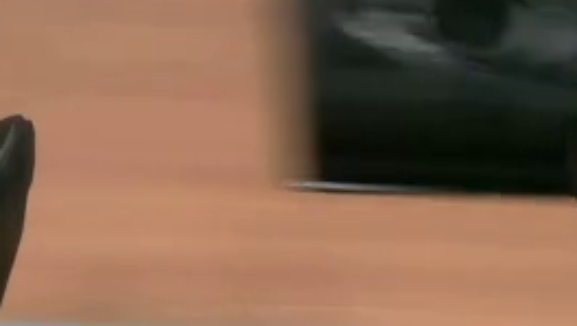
Judge whether the spot at pixel column 473, row 228 lies more than 35 centimetres away from the camera. Return a boolean.
True

Tell me: the stove seen at column 543, row 47 or the spot at pixel column 108, row 217, which is nearer the camera?
The spot at pixel column 108, row 217.

Is the spot at pixel column 462, row 42 at a shallower depth than the spot at pixel column 162, row 187? Return a boolean.
False

what is distance of the spot at pixel column 241, row 44 to the camera
A rough figure will do. Write numbers in words.
Fifty-seven centimetres.

The spot at pixel column 241, row 44 from the stove seen at column 543, row 47, distance? A rough figure will do. Write numbers in words.
Twenty-five centimetres.

So how far away from us is the spot at pixel column 374, row 84 in this picture? A rough figure will do. Write numbers in words.
Fifty-five centimetres.

